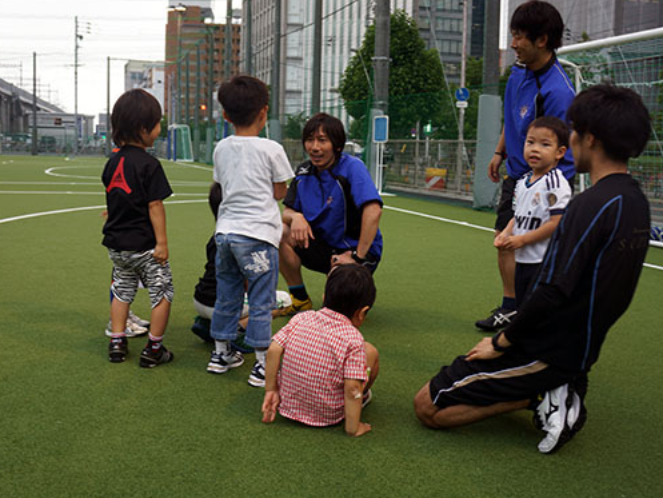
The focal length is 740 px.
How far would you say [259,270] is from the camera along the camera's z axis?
337cm

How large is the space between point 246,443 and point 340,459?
1.20 feet

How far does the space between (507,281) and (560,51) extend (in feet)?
20.5

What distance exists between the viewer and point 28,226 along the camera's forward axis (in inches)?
345

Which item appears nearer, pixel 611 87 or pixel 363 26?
pixel 611 87

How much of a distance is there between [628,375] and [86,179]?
681 inches

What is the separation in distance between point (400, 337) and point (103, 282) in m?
2.51

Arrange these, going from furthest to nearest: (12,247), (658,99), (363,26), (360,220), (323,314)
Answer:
(363,26) > (658,99) > (12,247) > (360,220) > (323,314)

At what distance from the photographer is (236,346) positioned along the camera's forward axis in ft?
12.7

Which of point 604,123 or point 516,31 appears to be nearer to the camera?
point 604,123

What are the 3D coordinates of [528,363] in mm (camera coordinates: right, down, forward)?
(704, 409, 2641)

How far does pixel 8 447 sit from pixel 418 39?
3617 cm

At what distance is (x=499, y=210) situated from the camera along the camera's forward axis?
4.54 m

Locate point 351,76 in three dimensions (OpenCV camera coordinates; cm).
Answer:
(103, -881, 3784)

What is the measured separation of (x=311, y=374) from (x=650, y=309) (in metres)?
3.27

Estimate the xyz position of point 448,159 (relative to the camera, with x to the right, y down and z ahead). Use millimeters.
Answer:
(2397, -1826, 15089)

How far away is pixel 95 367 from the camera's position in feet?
11.8

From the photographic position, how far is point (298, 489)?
7.73 feet

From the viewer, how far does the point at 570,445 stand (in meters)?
2.83

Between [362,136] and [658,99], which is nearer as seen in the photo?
[658,99]

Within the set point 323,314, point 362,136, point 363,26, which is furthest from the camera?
point 363,26

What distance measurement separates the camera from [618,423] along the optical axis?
306 cm

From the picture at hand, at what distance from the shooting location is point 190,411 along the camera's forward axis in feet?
10.0
